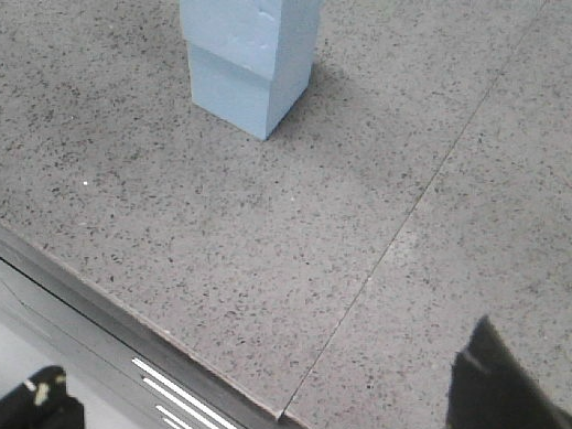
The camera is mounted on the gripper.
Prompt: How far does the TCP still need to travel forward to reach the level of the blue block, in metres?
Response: 0.219

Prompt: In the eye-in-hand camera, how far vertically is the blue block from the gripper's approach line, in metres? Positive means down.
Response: -0.071

